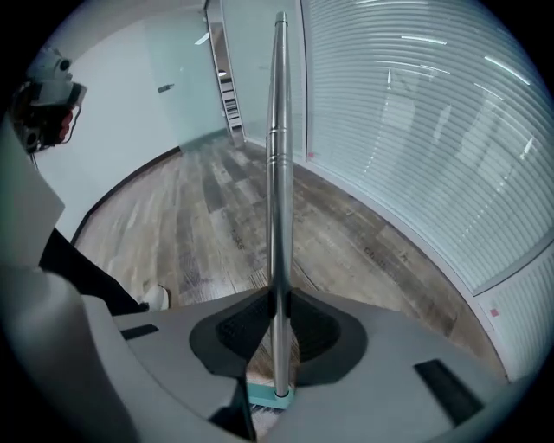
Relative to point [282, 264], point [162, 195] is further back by 61.8 cm.
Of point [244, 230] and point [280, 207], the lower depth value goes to point [280, 207].
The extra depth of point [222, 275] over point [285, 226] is 24.7 cm.
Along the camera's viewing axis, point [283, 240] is 9.1 cm out.
